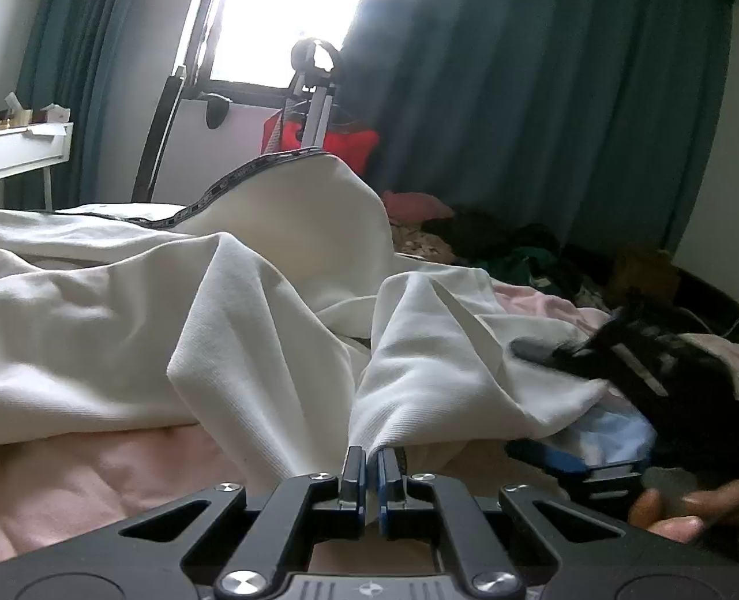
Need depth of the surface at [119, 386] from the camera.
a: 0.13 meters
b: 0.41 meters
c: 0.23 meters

c

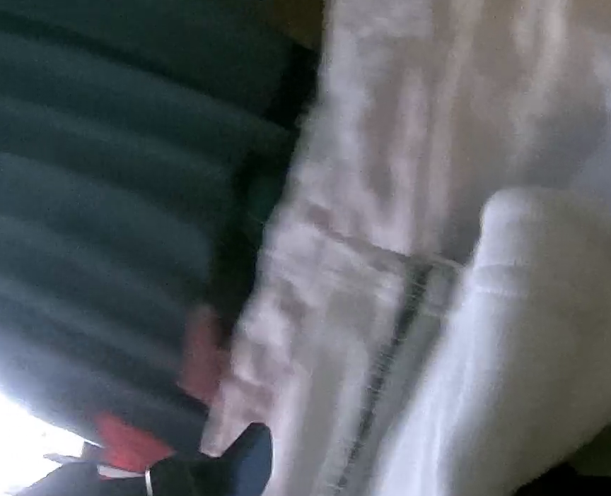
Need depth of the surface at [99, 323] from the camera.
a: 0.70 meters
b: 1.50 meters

b

